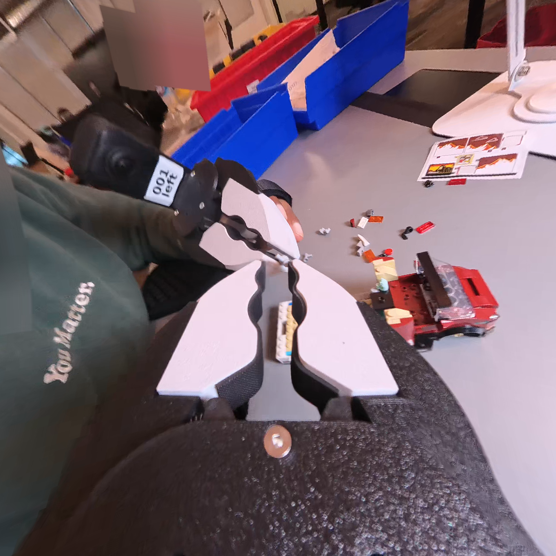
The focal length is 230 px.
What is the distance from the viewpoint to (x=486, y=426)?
155mm

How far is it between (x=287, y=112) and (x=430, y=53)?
32.7cm

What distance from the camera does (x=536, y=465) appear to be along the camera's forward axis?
0.137 m

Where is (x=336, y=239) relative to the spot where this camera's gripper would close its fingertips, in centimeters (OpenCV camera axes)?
(7.9, -4.2, 16.6)

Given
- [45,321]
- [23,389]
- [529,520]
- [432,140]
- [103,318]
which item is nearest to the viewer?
[529,520]

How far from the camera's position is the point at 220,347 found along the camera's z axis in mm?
75

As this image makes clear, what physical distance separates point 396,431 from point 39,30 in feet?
25.963

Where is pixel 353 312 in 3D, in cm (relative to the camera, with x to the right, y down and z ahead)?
(2.9, 1.3, 9.0)

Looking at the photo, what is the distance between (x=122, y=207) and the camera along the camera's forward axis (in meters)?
0.391

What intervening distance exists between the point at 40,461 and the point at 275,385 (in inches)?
7.60

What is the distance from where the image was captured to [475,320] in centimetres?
16.3

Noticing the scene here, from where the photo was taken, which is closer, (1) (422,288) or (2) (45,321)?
(1) (422,288)

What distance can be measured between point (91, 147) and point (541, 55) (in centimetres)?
59.1

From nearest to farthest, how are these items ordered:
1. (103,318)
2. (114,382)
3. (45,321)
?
(45,321), (114,382), (103,318)

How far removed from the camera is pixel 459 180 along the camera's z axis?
0.897ft

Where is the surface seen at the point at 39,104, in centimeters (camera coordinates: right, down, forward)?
(-510.4, -372.6, 499.9)

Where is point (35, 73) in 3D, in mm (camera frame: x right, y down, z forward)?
(-4914, -4151, 4727)

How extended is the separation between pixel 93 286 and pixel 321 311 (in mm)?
325

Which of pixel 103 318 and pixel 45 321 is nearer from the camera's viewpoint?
pixel 45 321

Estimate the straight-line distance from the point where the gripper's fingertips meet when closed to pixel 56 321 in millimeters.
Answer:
250

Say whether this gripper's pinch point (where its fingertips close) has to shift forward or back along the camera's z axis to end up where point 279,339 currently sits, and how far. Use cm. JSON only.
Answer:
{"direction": "forward", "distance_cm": 9.4}

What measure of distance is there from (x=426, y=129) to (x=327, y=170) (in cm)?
15.5

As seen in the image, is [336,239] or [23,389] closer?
[23,389]

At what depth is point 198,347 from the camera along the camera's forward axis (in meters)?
0.076

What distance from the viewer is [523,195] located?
0.233m

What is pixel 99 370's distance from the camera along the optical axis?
246mm

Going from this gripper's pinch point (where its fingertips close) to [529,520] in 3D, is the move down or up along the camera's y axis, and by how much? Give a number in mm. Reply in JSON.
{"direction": "down", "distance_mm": 141}
